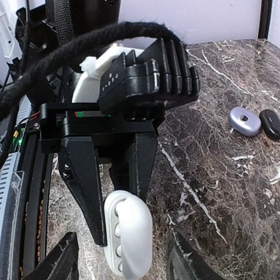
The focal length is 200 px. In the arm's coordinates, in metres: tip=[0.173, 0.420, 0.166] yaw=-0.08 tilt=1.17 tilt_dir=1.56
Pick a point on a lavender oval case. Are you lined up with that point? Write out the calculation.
Lavender oval case: at (244, 122)
Spot straight below the gripper: (129, 249)
Offset right in the image ≈ 0.185 m
Offset up in the image ≈ 0.193 m
Image right, in the arm's axes = (cos(yaw), sin(yaw)) = (cos(-0.08), sin(-0.08)) = (0.997, -0.080)
Image up, in the arm's axes = (-sin(yaw), cos(yaw)) = (0.080, 0.997)
Move = offset right × image right + offset up × image up = 0.185 × (0.997, -0.080) + 0.193 × (0.080, 0.997) = (0.200, 0.178) m
Goal = tip + move = (0.173, 0.420) + (0.200, 0.178) = (0.373, 0.598) m
Distance to move = √(0.200² + 0.178²) = 0.268 m
Lined up (within 0.02 m)? 0.268 ≥ 0.02, so no
